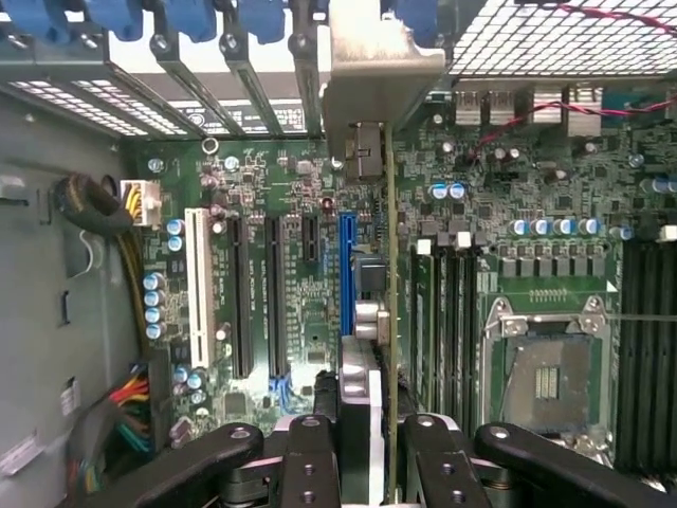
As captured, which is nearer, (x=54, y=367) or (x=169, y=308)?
(x=54, y=367)

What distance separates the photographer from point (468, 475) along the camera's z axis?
0.265 ft

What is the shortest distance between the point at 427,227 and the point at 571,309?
99mm

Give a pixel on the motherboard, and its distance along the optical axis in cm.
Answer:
(529,212), 23.6 cm

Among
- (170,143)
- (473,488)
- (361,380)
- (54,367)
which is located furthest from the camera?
(170,143)

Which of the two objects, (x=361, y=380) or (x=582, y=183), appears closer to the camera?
(x=361, y=380)

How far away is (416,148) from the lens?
232 mm

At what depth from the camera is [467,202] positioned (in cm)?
23.5

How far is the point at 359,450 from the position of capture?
0.11m

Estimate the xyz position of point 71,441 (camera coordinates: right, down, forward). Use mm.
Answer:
(-113, 77, 174)

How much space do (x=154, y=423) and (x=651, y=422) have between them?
28.4 centimetres

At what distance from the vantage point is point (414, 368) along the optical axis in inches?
9.42

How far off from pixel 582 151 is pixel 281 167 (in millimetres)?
165

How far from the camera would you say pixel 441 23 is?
11.8 centimetres

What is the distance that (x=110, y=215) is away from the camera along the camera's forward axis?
0.604 feet

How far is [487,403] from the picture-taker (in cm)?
24.3

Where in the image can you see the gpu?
(382, 287)

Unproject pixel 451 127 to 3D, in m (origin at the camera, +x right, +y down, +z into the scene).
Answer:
(0.063, -0.072, 0.229)

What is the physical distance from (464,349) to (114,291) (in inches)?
7.64
